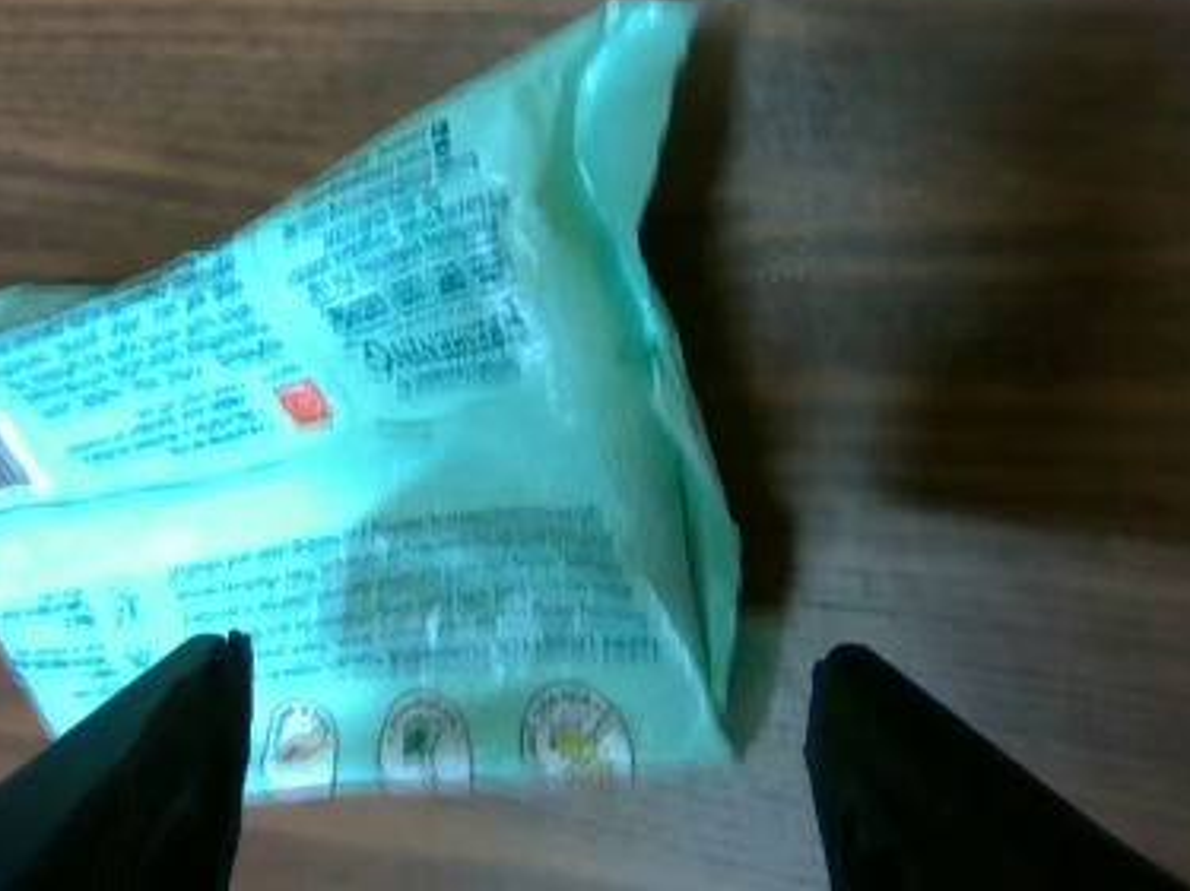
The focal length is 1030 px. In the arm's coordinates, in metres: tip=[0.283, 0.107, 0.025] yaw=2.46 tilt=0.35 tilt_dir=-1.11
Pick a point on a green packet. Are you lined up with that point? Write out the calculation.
Green packet: at (337, 445)
Spot straight below the gripper: (585, 599)
Offset right in the image ≈ -0.028 m
Offset up in the image ≈ 0.014 m
Image right, in the arm's axes = (cos(yaw), sin(yaw)) = (cos(2.46), sin(2.46)) = (-0.777, 0.630)
Image up, in the arm's axes = (-sin(yaw), cos(yaw)) = (-0.630, -0.777)
Move = offset right × image right + offset up × image up = -0.028 × (-0.777, 0.630) + 0.014 × (-0.630, -0.777) = (0.013, -0.029) m
Target = tip + move = (0.283, 0.107) + (0.013, -0.029) = (0.296, 0.078) m
Distance to move = √(0.013² + (-0.029)²) = 0.032 m
Lined up (within 0.02 m)? 0.032 ≥ 0.02, so no
